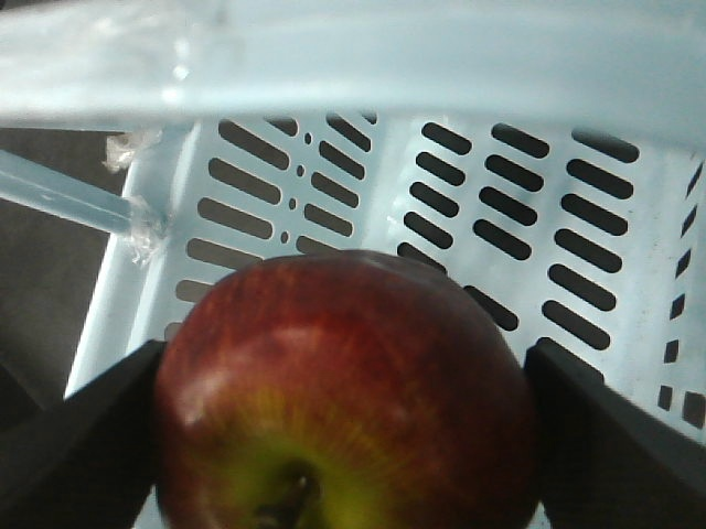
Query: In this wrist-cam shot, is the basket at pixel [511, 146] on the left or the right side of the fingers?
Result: Pretty sure it's right.
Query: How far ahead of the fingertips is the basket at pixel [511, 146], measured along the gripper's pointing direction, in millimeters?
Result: Roughly 182 millimeters.
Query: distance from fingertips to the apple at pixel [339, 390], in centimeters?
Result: 4.1 centimeters.
